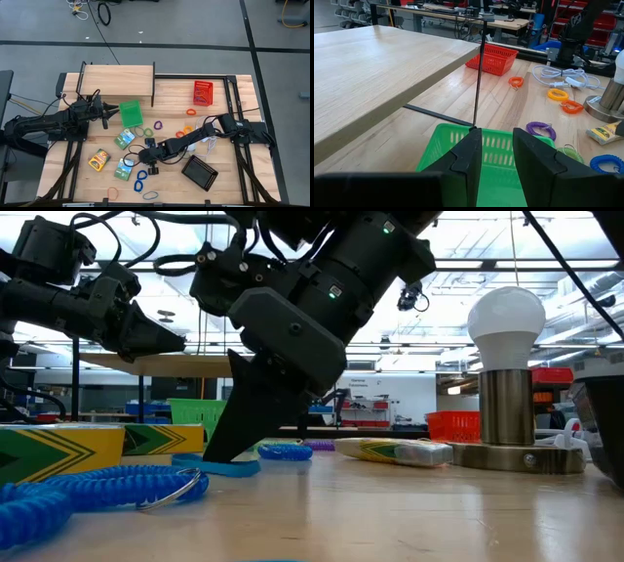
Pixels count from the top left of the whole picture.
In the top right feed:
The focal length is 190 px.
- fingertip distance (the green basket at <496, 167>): 17.6 cm.
